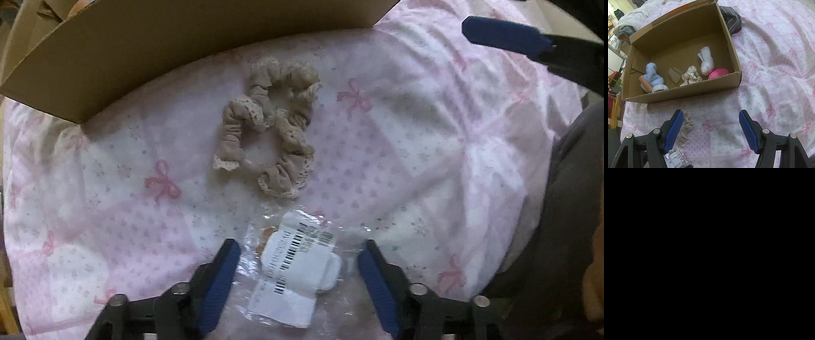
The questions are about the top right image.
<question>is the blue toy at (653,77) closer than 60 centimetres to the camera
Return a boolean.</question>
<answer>true</answer>
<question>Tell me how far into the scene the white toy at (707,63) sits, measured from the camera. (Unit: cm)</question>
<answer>approx. 22.1 centimetres</answer>
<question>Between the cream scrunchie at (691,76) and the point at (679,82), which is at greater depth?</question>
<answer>the point at (679,82)</answer>
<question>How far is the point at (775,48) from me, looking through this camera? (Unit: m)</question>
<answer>approx. 0.211 metres</answer>
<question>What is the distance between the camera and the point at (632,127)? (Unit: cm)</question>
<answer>approx. 24.0 centimetres</answer>
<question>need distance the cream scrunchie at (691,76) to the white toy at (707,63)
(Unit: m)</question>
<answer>approx. 0.045 metres</answer>
